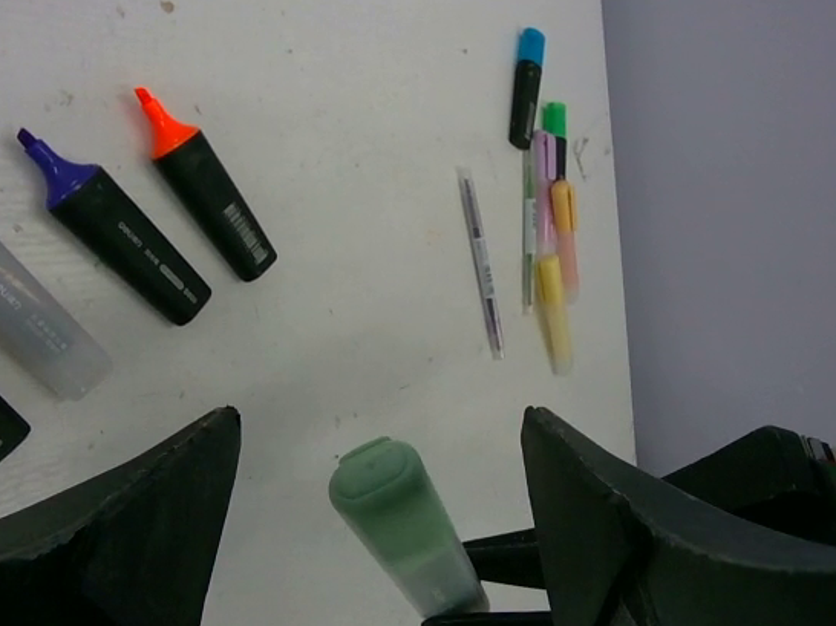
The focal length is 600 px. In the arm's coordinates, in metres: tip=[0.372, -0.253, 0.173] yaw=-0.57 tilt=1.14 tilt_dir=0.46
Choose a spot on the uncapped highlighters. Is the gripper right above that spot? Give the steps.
Uncapped highlighters: pixel (205, 211)
Spot straight below the gripper: (112, 385)
Gap right in the image: about 0.035 m
Gap up in the image: about 0.079 m
Image right, in the arm's axes = (cos(yaw), sin(yaw)) = (cos(-0.57), sin(-0.57)) = (0.842, -0.540)
Image up, in the arm's axes = (-sin(yaw), cos(yaw)) = (0.540, 0.842)
Move = gap right * image right + gap up * image up = 0.035 * (0.842, -0.540) + 0.079 * (0.540, 0.842) = (0.072, 0.048) m
Target = tip + move = (0.372, -0.253) + (0.072, 0.048) = (0.444, -0.205) m
Distance to move = sqrt(0.072^2 + 0.048^2) = 0.087 m
Lined up (within 0.02 m)? 0.087 >= 0.02, so no
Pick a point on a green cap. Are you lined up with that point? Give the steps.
Green cap: pixel (383, 499)
Spot straight below the gripper: (112, 385)
Gap right in the image: about -0.006 m (measured in the arm's xy plane; from this camera angle, the point appears right of the landing spot)
Gap up in the image: about -0.019 m
Image right, in the arm's axes = (cos(yaw), sin(yaw)) = (cos(-0.57), sin(-0.57)) = (0.842, -0.540)
Image up, in the arm's axes = (-sin(yaw), cos(yaw)) = (0.540, 0.842)
Move = gap right * image right + gap up * image up = -0.006 * (0.842, -0.540) + (-0.019) * (0.540, 0.842) = (-0.015, -0.013) m
Target = tip + move = (0.372, -0.253) + (-0.015, -0.013) = (0.357, -0.266) m
Distance to move = sqrt((-0.015)^2 + (-0.013)^2) = 0.01985 m
Lined up (within 0.02 m)? 0.01985 < 0.02, so yes
